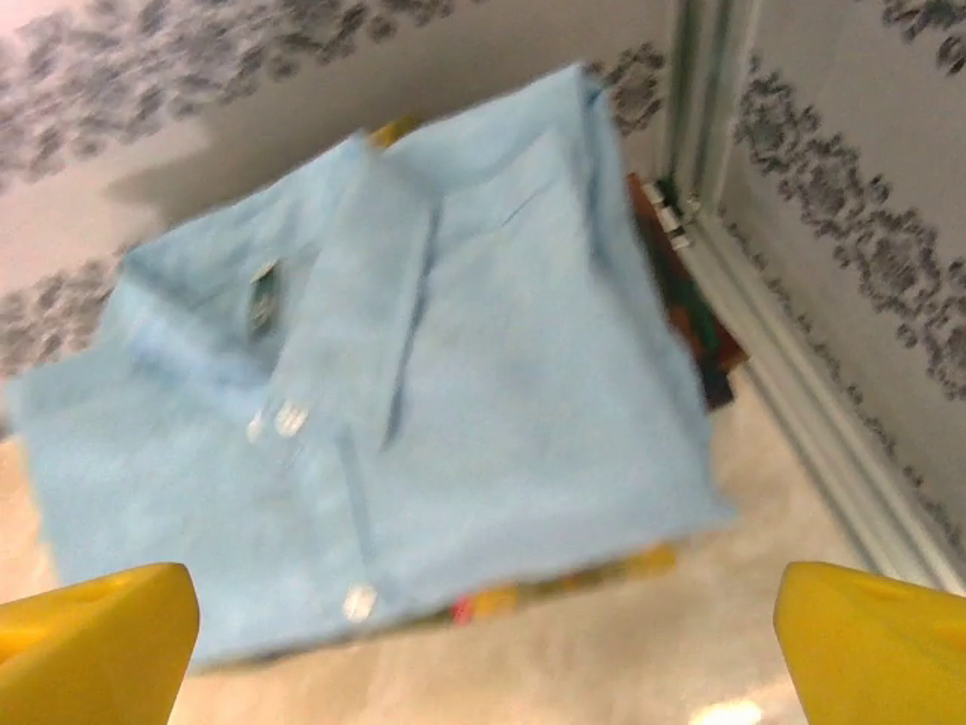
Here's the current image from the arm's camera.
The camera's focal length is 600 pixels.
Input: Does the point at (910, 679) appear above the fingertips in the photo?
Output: no
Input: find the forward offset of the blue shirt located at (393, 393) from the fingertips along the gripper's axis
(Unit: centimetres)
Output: 14 cm
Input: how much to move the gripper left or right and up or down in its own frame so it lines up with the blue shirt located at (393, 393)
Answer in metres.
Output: left by 0.04 m, down by 0.04 m
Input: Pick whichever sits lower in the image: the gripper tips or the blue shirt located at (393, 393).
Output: the gripper tips
